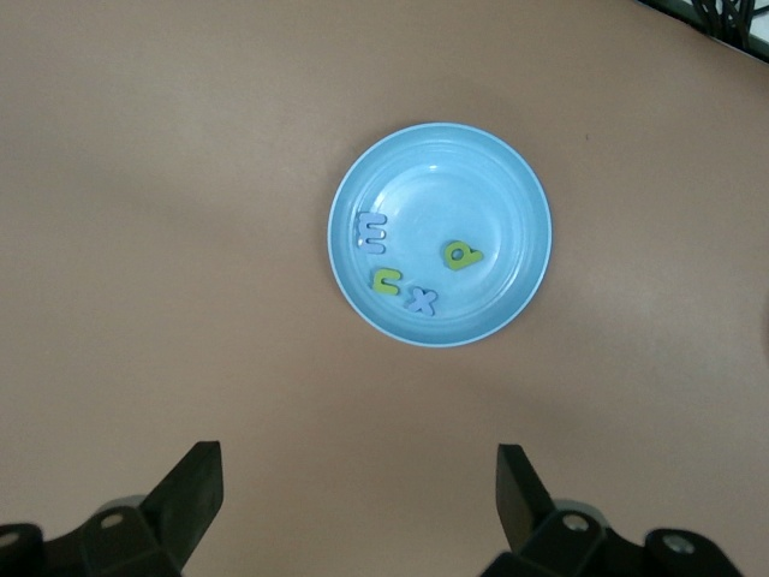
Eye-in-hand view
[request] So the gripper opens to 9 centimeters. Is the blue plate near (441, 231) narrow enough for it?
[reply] no
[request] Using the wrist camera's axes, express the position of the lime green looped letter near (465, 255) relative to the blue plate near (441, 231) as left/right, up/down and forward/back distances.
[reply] right: 2.2 centimeters, down: 2.3 centimeters, back: 0.4 centimeters
